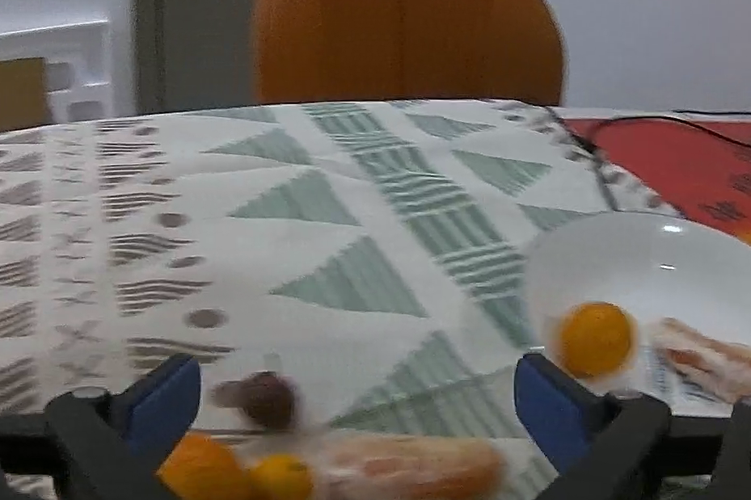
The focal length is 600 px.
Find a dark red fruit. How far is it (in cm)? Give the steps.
Position in the image: (262, 399)
Edges: (234, 380), (298, 423)
Size in pixels = sqrt((298 - 234)**2 + (423 - 380)**2) = 77 px
True size ~ 3.2 cm
Depth = focal length * true size / size in pixels = 600 * 3.2 / 77 = 24.9 cm
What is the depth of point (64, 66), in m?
1.469
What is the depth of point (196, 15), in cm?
156.0
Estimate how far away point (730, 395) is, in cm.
25.0
